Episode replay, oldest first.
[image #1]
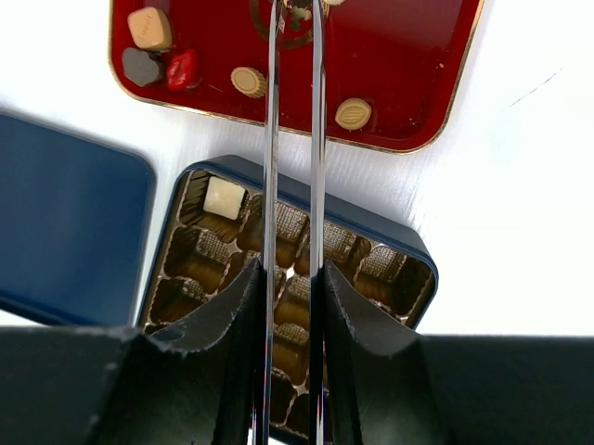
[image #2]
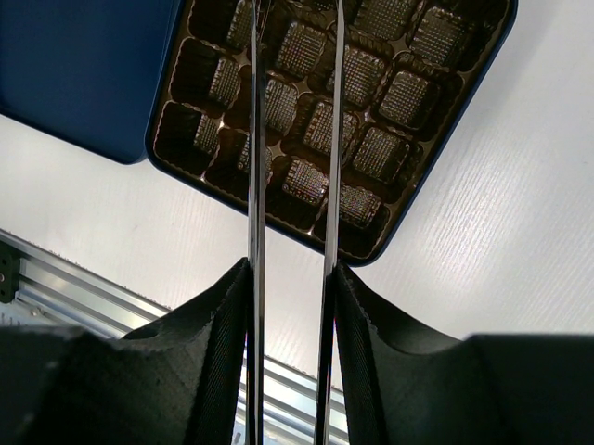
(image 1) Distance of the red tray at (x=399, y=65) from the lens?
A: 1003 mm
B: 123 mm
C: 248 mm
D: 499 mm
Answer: C
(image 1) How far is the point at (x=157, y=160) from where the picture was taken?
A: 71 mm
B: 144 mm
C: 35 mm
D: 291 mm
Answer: D
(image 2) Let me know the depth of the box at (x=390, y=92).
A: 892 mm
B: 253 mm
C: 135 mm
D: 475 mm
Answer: B
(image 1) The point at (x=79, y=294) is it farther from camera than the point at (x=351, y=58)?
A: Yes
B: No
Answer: A
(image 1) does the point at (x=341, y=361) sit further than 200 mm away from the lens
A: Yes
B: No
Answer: B
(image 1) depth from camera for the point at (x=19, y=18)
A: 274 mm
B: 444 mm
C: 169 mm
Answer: A
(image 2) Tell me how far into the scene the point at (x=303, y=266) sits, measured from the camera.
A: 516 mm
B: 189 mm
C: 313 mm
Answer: C
